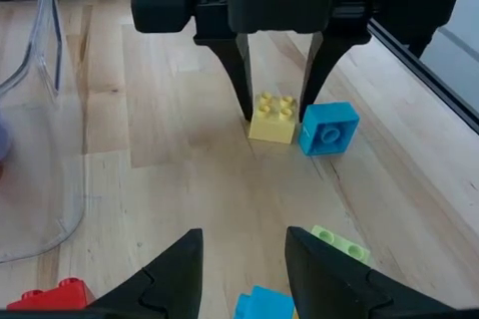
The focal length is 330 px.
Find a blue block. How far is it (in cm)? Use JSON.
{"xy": [331, 119], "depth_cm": 21.8}
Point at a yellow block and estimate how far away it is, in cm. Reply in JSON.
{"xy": [273, 124], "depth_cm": 23.6}
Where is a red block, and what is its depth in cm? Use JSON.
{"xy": [70, 296], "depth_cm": 13.9}
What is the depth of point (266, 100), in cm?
24.5
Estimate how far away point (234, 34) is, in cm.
20.7
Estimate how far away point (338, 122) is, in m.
0.221
